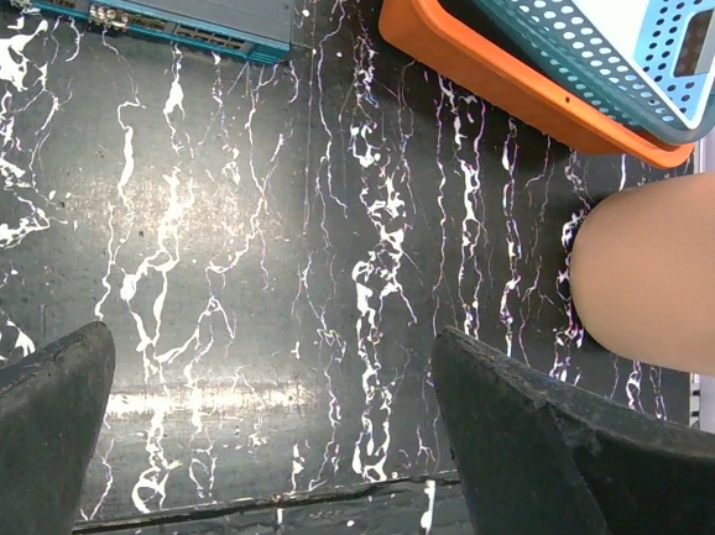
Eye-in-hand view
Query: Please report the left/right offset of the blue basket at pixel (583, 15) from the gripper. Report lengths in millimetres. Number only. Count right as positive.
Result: 248
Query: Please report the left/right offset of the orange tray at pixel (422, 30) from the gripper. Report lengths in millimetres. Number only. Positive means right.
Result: 125
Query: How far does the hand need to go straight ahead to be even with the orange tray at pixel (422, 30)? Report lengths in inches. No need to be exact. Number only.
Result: 15
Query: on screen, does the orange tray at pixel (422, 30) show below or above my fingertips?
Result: above
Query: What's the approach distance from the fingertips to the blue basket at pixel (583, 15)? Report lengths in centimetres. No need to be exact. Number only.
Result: 35
